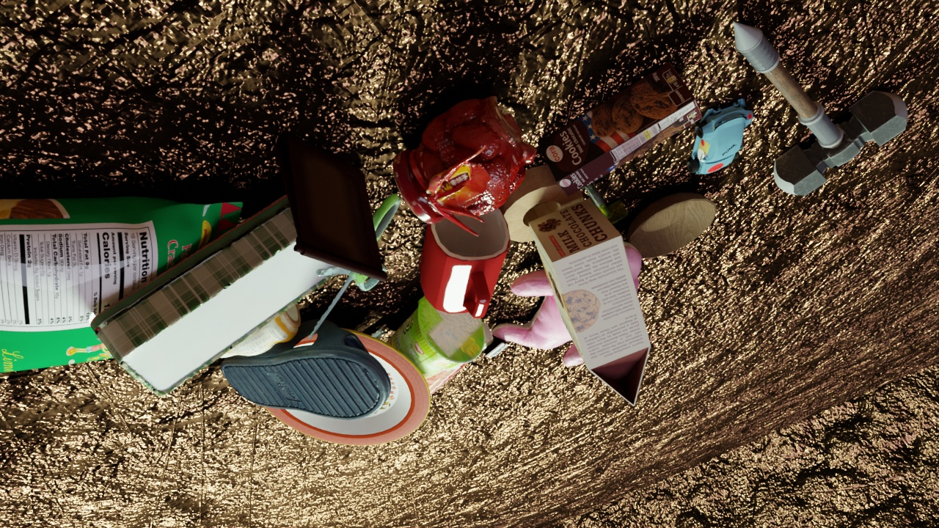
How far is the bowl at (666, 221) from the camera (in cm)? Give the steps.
Edge pixels: (634, 247), (707, 199)
Actual size ≈ 10.8 cm
Size in the image = √((707 − 634)² + (247 − 199)²) = 87 px
Focal length ≈ 670 px
Distance from the camera = focal length × actual size ÷ size in the image = 670 × 10.8 ÷ 87 = 83.2 cm
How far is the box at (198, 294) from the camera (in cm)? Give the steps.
Edge pixels: (112, 355), (297, 232)
Actual size ≈ 19.2 cm
Size in the image = √((297 − 112)² + (355 − 232)²) = 222 px
Distance from the camera = focal length × actual size ÷ size in the image = 670 × 19.2 ÷ 222 = 57.9 cm
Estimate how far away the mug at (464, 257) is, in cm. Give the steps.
Edge pixels: (483, 215), (483, 317)
Actual size ≈ 10.5 cm
Size in the image = 317 − 215 = 102 px
Distance from the camera = focal length × actual size ÷ size in the image = 670 × 10.5 ÷ 102 = 69.0 cm
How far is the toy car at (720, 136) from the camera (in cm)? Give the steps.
Edge pixels: (738, 99), (707, 174)
Actual size ≈ 8.8 cm
Size in the image = √((738 − 707)² + (174 − 99)²) = 81 px
Distance from the camera = focal length × actual size ÷ size in the image = 670 × 8.8 ÷ 81 = 72.8 cm
